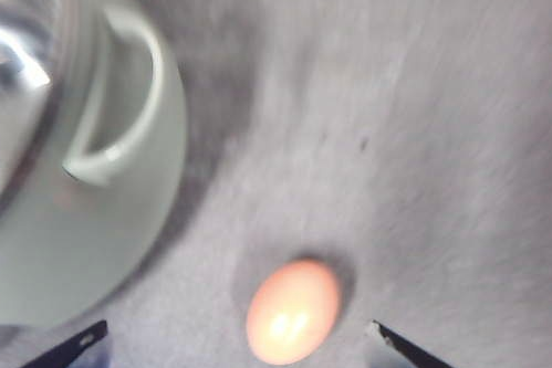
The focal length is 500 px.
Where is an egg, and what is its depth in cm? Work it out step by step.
Position in the image: (294, 307)
Edge pixels: (253, 352), (333, 272)
Size in the image = √((333 − 253)² + (352 − 272)²) = 113 px
Physical size ≈ 6.0 cm
Distance from the camera = focal length × physical size ÷ size in the image = 500 × 6.0 ÷ 113 = 26.5 cm
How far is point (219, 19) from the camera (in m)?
0.339
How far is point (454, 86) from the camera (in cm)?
28.2
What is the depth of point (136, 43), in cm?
21.5
